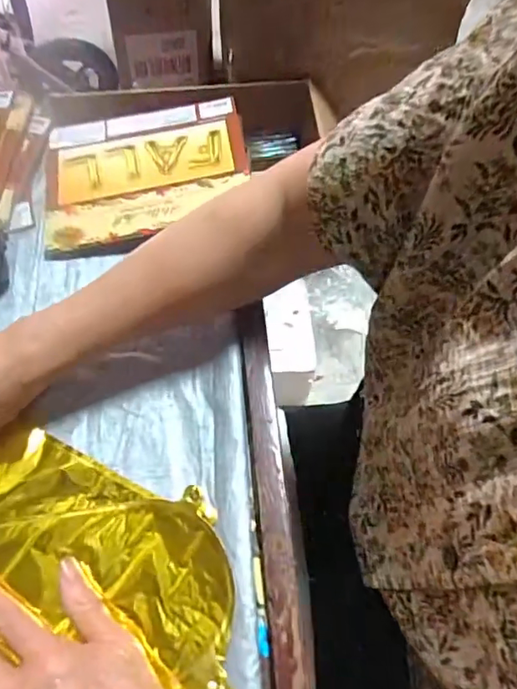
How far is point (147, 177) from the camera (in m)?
0.49
